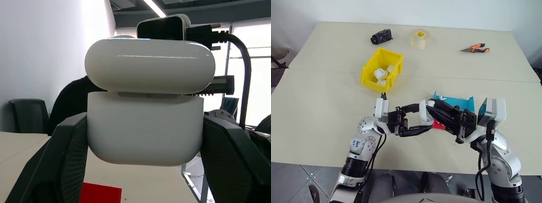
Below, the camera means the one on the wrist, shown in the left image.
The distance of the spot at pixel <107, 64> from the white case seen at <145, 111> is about 2.5cm.
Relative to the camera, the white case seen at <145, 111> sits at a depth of 8.6cm.
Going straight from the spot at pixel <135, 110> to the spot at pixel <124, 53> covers 2.4cm.
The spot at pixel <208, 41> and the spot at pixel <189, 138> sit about 12.9cm from each other.
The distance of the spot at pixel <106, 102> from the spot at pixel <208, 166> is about 5.0cm.
